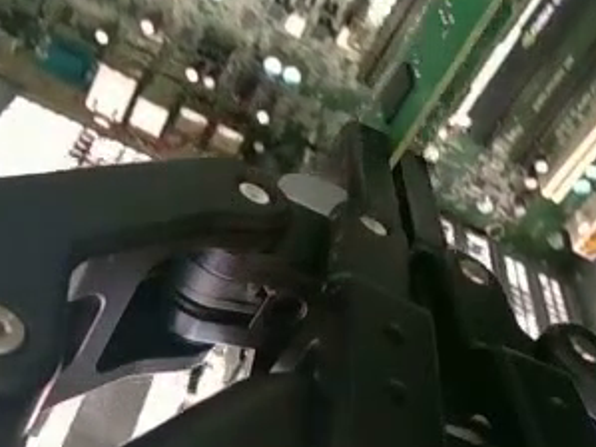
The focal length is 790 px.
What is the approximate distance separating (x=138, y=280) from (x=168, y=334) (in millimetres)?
13

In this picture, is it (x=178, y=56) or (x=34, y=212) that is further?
(x=178, y=56)

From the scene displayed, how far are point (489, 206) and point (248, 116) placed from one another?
4.88 inches

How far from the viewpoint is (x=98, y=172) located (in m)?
0.104

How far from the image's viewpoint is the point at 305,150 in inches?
14.78

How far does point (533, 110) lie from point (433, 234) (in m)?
0.233

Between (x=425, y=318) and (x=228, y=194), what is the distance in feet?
0.113

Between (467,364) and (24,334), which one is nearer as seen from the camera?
(24,334)

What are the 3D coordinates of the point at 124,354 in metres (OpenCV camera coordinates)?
(-0.023, 0.018, 0.108)

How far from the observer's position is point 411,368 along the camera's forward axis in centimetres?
9.0

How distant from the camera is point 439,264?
13.2 cm

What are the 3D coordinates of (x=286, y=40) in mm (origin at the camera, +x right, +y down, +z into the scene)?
(-5, -81, 349)

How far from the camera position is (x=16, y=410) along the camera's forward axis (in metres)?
0.072

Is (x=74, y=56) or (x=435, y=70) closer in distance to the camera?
(x=435, y=70)

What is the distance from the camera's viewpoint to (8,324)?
3.03 inches

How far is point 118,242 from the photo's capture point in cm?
9.6

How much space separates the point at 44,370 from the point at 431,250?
76 millimetres

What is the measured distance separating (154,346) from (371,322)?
0.034m

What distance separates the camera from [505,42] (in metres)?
0.268

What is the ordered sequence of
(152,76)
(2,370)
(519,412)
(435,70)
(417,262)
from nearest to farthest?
(2,370), (519,412), (417,262), (435,70), (152,76)

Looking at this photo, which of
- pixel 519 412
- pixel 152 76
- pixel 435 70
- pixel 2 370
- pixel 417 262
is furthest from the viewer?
pixel 152 76

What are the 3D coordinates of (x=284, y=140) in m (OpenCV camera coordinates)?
(-0.006, -0.039, 0.376)

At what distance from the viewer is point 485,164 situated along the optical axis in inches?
14.65
